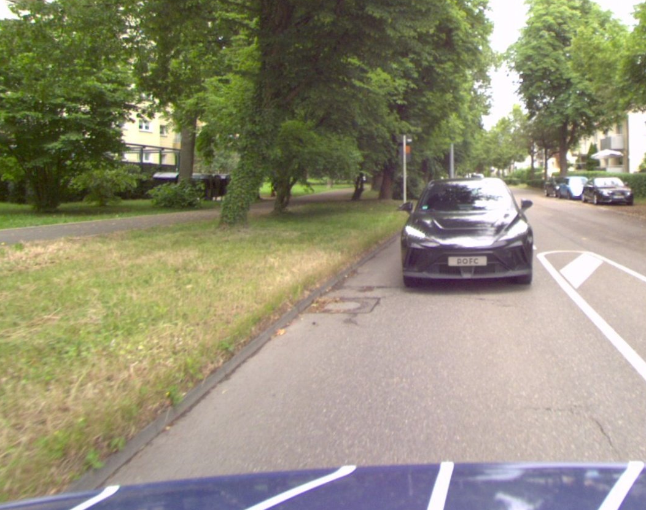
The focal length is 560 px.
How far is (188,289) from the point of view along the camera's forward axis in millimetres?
7397

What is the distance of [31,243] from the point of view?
42.7ft

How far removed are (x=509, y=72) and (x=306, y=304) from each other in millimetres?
39186

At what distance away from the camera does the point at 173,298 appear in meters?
6.97

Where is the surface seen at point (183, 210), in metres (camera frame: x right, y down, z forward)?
(-5.03, -1.85, 23.46)

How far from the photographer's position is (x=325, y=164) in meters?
15.6

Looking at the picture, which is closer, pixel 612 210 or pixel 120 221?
pixel 120 221

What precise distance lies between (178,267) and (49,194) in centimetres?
1442

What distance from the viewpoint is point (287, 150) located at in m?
15.9

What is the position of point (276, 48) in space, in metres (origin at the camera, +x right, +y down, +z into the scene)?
(-0.72, -3.60, 9.78)

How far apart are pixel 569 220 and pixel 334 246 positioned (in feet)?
32.6

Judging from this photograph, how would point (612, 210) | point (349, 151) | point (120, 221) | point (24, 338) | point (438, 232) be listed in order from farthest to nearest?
point (612, 210) → point (120, 221) → point (349, 151) → point (438, 232) → point (24, 338)

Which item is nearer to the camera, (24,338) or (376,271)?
(24,338)

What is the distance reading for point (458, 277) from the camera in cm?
751

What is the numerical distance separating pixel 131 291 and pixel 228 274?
4.74ft

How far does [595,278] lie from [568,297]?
152 centimetres

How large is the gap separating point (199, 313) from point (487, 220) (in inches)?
155

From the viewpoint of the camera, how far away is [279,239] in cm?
1285

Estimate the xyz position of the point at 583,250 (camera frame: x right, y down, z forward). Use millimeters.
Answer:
(5521, -46, 10984)

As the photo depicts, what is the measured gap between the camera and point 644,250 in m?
10.5

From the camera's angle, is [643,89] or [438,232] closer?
[438,232]

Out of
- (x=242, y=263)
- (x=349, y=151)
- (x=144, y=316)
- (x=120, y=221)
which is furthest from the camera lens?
(x=120, y=221)

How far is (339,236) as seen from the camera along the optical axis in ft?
43.3
